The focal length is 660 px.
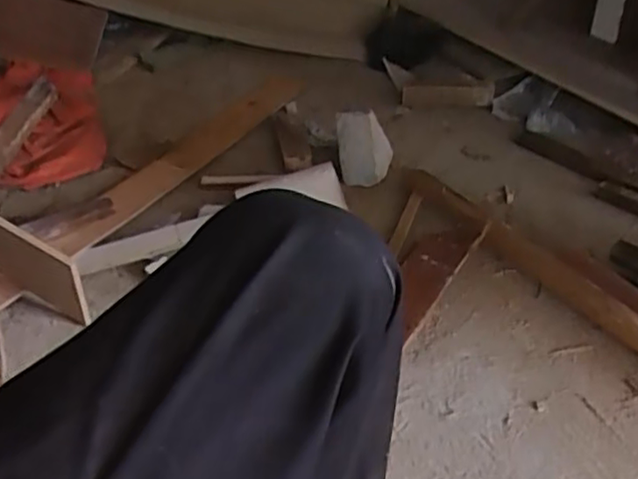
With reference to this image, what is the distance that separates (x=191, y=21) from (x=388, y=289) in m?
1.361

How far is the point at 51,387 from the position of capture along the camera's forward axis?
12.07 inches

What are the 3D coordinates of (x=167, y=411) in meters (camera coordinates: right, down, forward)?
(-0.067, 0.076, 0.291)

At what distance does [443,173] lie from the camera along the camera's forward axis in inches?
53.10

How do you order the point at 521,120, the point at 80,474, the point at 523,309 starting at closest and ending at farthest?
the point at 80,474 < the point at 523,309 < the point at 521,120

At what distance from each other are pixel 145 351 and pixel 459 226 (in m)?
0.797

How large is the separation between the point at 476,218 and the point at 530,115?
45.1 cm

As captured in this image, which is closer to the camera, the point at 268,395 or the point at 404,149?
the point at 268,395

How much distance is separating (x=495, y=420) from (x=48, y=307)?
649 millimetres

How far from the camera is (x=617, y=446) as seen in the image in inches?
31.18

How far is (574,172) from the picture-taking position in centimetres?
126.8

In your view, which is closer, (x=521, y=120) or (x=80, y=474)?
(x=80, y=474)

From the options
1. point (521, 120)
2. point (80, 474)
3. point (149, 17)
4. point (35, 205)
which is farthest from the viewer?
point (149, 17)

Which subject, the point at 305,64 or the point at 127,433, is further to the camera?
the point at 305,64

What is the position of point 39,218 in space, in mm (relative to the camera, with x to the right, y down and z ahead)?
(-458, -34, 1089)

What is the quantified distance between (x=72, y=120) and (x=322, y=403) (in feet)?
3.910

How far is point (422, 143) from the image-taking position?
134.5 cm

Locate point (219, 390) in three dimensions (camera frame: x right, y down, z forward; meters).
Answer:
(-0.045, 0.068, 0.298)

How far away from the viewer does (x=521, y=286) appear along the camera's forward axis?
100.7 centimetres

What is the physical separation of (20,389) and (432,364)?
663 mm

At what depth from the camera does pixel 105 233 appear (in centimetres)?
110.0

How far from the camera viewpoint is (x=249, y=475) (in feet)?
1.020

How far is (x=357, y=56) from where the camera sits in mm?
1626
